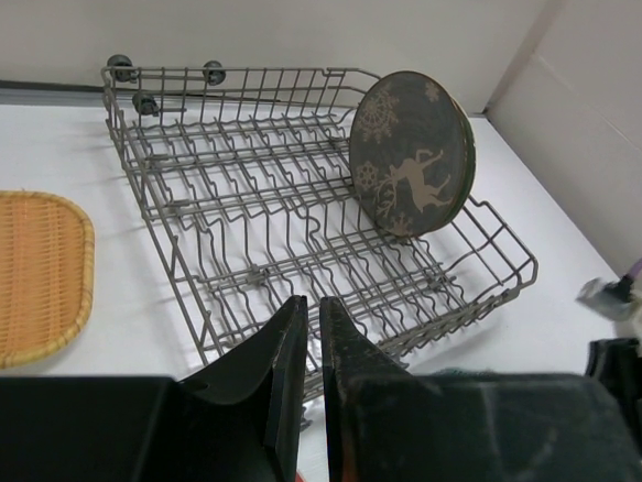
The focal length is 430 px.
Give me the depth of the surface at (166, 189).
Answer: 54.7 cm
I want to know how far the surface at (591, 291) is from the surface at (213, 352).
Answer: 37.8 cm
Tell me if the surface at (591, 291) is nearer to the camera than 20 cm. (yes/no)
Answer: No
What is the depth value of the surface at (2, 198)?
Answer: 45.1 cm
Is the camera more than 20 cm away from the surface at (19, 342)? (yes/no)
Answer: Yes
